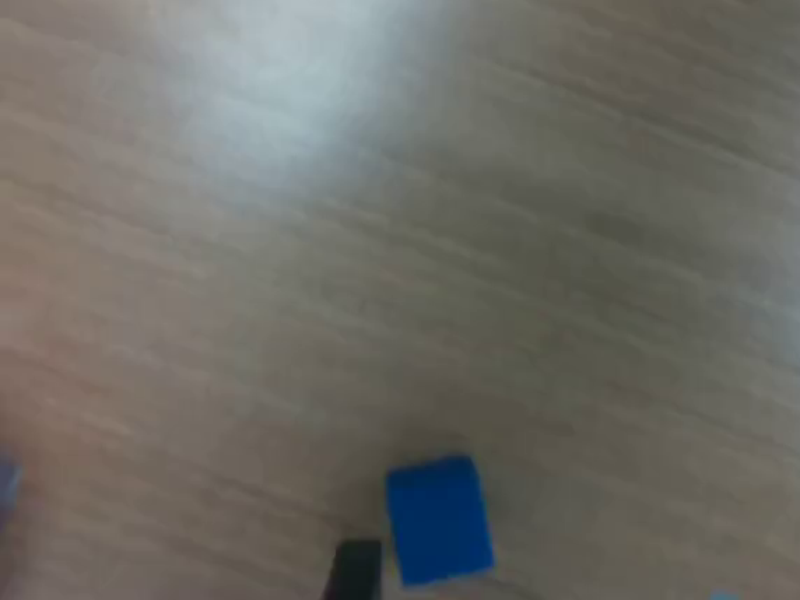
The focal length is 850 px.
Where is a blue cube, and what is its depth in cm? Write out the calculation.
Location: (437, 505)
Edges: (393, 529), (485, 510)
Apparent size = √((485 − 393)² + (529 − 510)²) = 94 px
Actual size ≈ 2.5 cm
Depth = focal length × actual size / apparent size = 850 × 2.5 / 94 = 22.6 cm
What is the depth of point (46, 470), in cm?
24.9
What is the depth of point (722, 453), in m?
0.260
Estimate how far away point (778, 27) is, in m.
0.262
